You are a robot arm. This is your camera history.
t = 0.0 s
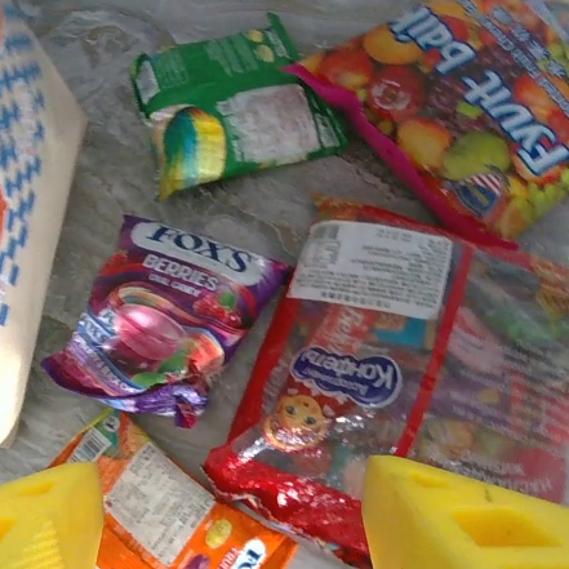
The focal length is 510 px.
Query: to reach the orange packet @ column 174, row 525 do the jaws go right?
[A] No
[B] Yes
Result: [A] No
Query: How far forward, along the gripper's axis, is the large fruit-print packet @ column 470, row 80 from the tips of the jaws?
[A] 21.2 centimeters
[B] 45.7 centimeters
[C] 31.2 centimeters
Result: [C] 31.2 centimeters
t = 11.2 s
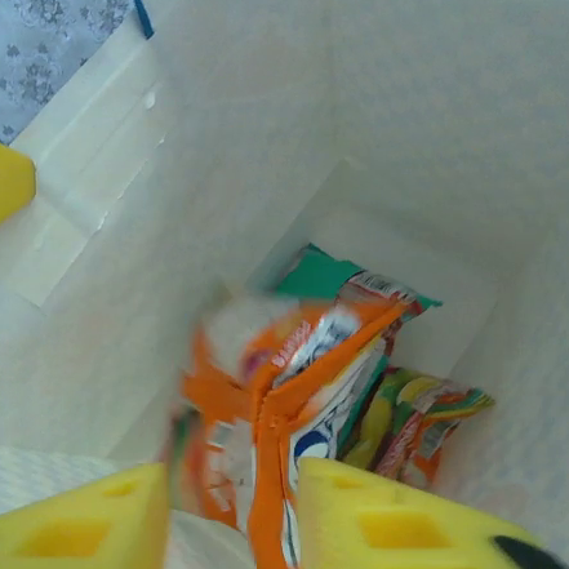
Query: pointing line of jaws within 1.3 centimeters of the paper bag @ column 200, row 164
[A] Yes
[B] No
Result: [B] No
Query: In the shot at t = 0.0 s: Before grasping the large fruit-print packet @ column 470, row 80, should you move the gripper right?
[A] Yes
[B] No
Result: [A] Yes
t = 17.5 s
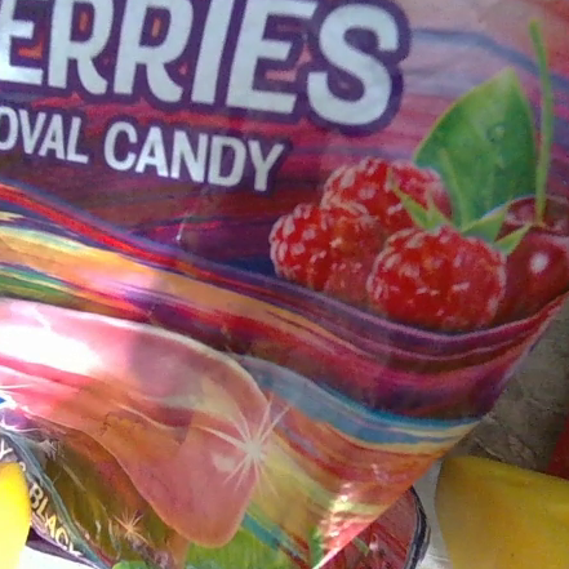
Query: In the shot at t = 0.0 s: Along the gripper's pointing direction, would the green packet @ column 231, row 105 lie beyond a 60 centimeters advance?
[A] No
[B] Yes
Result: [A] No
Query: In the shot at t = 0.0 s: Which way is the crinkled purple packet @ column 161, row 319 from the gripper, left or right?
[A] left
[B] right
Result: [A] left
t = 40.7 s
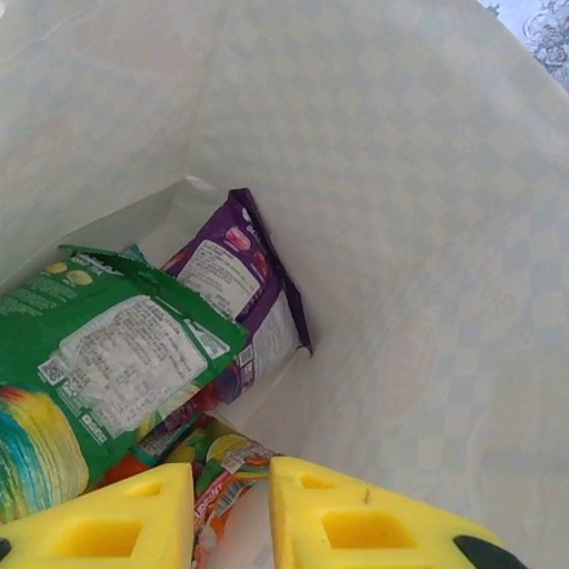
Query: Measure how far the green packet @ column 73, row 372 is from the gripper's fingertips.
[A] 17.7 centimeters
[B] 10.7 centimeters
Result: [A] 17.7 centimeters
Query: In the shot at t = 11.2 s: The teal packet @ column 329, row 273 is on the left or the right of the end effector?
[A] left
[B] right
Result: [B] right
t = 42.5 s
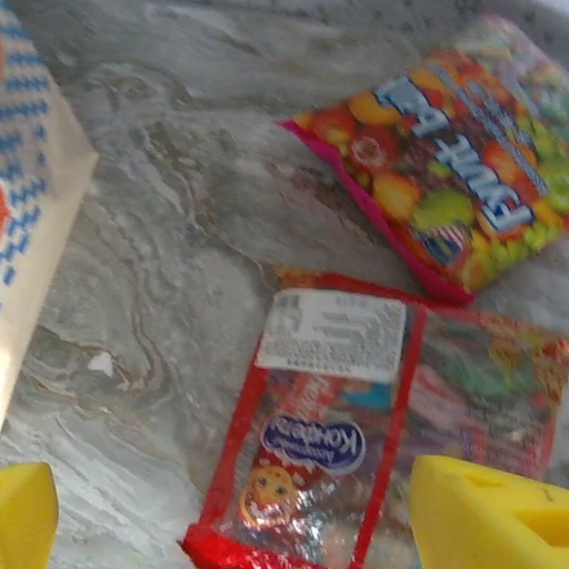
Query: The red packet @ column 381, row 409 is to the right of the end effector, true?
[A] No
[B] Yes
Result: [B] Yes
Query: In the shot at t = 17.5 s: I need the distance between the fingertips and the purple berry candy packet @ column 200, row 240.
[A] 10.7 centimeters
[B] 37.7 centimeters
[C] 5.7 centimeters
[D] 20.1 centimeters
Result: [C] 5.7 centimeters
